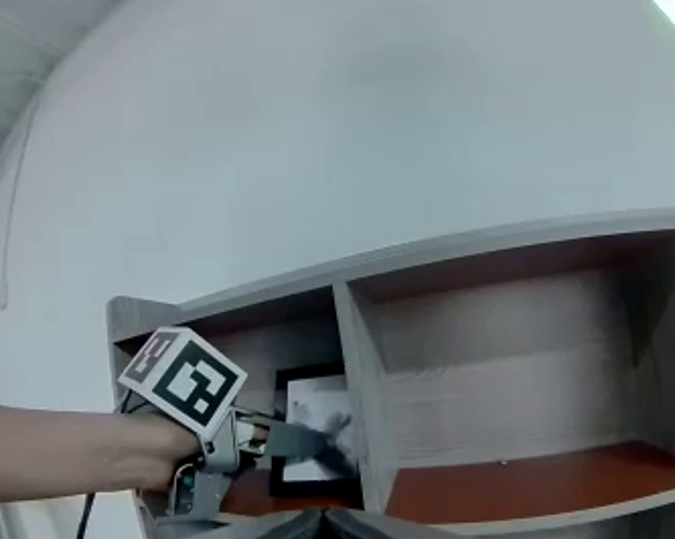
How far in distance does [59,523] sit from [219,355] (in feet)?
3.27

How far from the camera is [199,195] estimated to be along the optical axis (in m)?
0.51

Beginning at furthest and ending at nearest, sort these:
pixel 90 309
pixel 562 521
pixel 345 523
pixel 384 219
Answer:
pixel 90 309 → pixel 384 219 → pixel 562 521 → pixel 345 523

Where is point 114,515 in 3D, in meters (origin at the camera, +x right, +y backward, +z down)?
(-0.485, -0.416, 0.493)

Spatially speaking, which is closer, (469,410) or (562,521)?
(562,521)

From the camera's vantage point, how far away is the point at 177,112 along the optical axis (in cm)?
60.1

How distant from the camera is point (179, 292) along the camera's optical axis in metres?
0.48

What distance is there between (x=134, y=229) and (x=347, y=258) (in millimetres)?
449

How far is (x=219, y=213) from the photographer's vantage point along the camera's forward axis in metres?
0.49

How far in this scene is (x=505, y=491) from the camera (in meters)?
0.21

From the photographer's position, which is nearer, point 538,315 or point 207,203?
point 538,315

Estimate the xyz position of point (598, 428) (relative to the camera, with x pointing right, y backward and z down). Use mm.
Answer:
(300, -254, 156)

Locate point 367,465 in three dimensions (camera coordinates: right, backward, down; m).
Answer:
(0.026, -0.206, 0.151)

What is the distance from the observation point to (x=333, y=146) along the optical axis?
0.45 meters

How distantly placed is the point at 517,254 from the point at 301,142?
1.156ft

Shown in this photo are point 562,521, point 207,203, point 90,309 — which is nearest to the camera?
point 562,521

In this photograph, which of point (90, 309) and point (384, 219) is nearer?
point (384, 219)

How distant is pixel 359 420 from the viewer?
0.711 feet

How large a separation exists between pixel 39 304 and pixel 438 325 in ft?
3.36

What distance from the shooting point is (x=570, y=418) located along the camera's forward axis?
268mm

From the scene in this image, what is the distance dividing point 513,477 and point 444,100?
473mm

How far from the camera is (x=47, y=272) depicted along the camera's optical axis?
2.228 feet

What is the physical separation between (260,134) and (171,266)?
0.27 meters
